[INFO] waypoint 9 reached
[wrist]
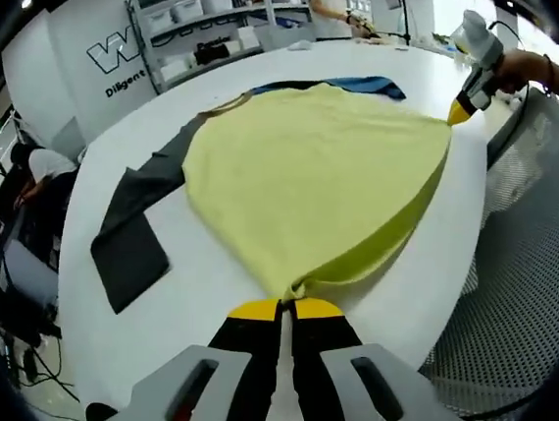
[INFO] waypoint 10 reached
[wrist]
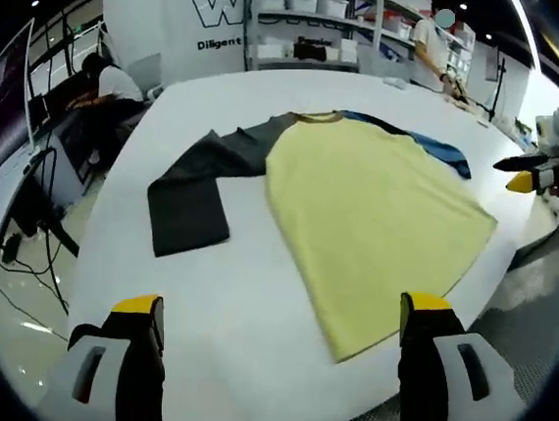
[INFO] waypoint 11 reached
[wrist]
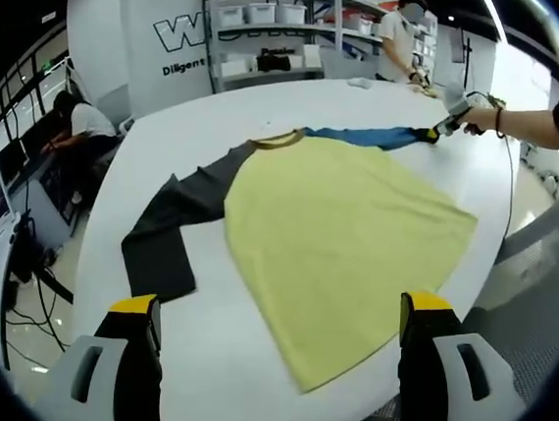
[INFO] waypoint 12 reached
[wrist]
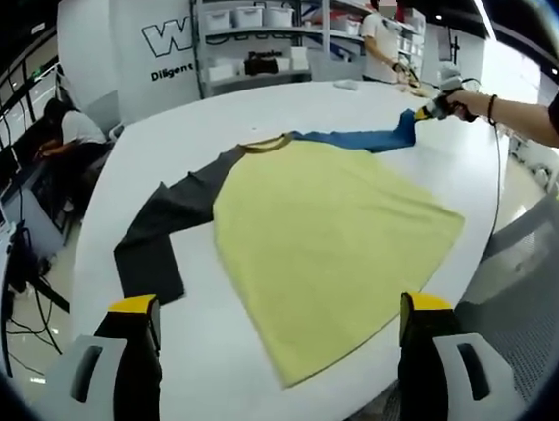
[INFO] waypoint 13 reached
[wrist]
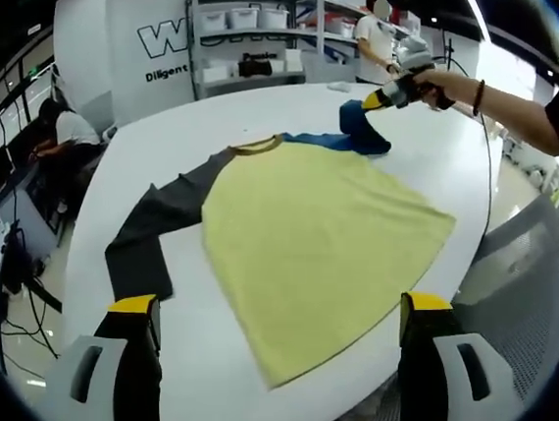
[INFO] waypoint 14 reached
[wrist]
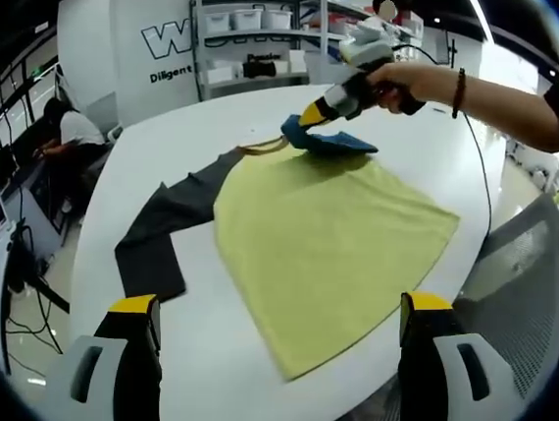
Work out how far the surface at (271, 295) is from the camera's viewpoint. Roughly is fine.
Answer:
Around 213 mm
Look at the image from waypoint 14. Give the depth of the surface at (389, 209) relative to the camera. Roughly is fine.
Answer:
Around 305 mm
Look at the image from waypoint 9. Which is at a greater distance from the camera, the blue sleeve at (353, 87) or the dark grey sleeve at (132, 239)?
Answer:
The blue sleeve
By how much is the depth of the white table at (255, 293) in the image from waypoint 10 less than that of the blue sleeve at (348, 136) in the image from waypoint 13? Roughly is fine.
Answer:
289 mm
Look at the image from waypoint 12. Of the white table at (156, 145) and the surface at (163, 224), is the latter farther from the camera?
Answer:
No
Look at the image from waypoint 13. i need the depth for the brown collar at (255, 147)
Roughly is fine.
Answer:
Around 451 mm
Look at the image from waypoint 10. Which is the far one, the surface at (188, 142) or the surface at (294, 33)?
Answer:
The surface at (294, 33)
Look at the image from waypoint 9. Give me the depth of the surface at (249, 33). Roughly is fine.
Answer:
Around 1750 mm
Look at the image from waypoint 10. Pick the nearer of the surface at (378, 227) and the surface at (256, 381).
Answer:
The surface at (256, 381)
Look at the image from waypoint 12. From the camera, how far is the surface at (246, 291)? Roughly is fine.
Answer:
Around 216 mm
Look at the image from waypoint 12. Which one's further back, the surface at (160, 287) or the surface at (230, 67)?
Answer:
The surface at (230, 67)
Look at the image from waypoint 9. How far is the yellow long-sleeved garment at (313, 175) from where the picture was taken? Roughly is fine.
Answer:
Around 217 mm
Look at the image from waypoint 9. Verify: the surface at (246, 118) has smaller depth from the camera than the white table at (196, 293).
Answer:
No
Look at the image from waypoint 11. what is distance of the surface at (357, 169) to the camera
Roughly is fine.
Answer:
Around 357 mm
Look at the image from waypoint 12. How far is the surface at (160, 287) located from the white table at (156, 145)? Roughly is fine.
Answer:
Around 471 mm
